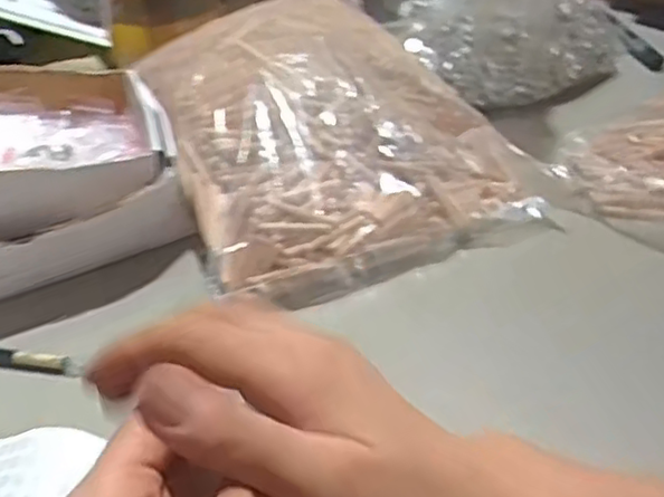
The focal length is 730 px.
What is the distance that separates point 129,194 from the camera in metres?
0.514

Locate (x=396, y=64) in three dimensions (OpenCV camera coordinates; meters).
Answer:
(0.053, -0.151, 0.610)

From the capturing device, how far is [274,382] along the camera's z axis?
243 mm

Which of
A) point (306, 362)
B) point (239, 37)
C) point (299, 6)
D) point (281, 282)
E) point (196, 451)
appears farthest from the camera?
point (299, 6)

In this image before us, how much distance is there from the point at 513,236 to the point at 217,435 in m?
0.372

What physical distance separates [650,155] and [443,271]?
20.5 centimetres

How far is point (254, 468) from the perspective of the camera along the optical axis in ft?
0.722

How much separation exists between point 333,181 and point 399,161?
5.7 centimetres

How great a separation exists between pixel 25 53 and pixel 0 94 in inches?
7.89

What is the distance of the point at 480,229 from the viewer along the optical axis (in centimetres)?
53.9

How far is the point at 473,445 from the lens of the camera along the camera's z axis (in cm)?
26.3

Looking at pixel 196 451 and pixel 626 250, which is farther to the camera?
pixel 626 250

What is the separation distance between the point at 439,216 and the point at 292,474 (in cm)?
34.5

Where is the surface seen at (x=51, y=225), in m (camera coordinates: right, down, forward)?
(-0.188, -0.015, 0.497)

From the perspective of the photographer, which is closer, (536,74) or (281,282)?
(281,282)

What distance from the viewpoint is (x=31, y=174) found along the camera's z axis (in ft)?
1.615

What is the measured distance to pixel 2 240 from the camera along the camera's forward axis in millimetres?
492

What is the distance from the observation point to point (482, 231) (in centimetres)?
53.9

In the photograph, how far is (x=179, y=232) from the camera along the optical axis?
53.1cm

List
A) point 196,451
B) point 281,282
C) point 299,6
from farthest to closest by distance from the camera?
point 299,6 → point 281,282 → point 196,451

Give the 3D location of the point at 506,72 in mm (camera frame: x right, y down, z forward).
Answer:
(162, -163, 685)

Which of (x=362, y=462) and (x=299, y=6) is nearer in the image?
(x=362, y=462)

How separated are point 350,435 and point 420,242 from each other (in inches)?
12.01
